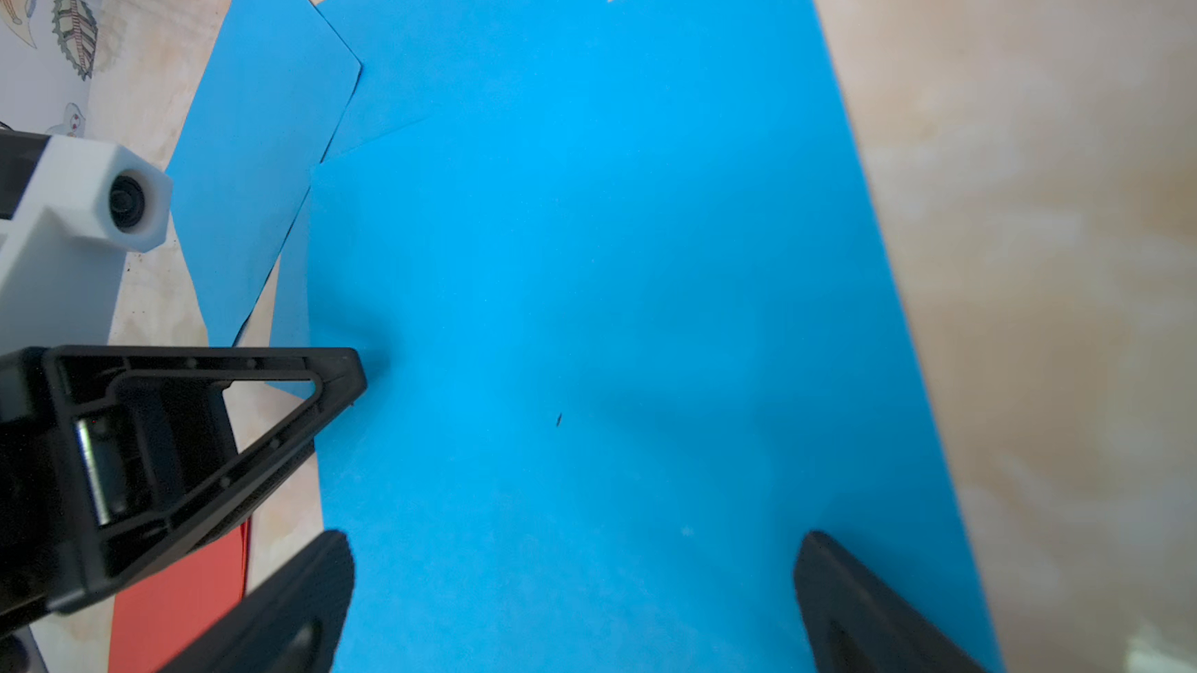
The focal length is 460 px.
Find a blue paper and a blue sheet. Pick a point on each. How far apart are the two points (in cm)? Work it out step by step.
Blue paper: pixel (283, 69), depth ≈ 25.9 cm
Blue sheet: pixel (600, 258), depth ≈ 13.1 cm
Offset in the image plane ≈ 20.3 cm
Depth offset = 25.9 − 13.1 = 12.8 cm
Straight-line distance = √(offset in the image plane² + depth offset²) = √(20.3² + 12.8²) = 24.0 cm
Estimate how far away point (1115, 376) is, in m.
0.07
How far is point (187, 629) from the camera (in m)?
0.26
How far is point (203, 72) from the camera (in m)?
0.34
